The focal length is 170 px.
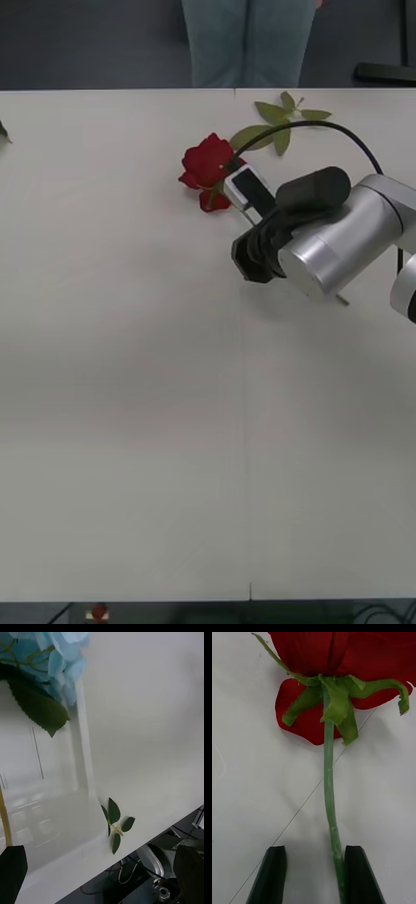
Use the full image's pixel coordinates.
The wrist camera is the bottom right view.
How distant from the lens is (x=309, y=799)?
109 millimetres

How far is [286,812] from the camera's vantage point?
10.7 cm

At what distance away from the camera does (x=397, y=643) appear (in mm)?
70

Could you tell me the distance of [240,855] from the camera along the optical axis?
102mm

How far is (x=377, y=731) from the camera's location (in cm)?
11.8

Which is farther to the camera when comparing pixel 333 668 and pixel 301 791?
pixel 301 791

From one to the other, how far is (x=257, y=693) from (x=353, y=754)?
0.08m

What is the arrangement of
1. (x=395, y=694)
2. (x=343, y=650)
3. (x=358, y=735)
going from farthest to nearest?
(x=358, y=735)
(x=395, y=694)
(x=343, y=650)

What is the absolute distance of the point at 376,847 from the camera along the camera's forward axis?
107mm

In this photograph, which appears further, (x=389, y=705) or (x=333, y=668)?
(x=389, y=705)

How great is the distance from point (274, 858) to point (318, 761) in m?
0.06

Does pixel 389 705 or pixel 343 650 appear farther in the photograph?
pixel 389 705

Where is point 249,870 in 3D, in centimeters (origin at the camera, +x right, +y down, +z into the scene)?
(-3.8, 6.2, 10.1)

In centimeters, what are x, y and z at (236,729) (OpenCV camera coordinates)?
(-5.1, -2.7, 11.4)

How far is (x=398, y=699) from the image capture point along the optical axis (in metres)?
0.12

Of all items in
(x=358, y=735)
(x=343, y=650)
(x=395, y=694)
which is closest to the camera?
(x=343, y=650)

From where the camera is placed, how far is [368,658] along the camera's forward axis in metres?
0.07

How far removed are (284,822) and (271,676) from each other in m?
0.10

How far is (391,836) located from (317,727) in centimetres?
8.6

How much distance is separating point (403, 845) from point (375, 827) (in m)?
0.02

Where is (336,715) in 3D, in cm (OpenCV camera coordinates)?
(1.1, -2.5, 7.8)

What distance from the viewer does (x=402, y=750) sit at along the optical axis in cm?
11.7

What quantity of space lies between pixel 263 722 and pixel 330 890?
4.60 inches
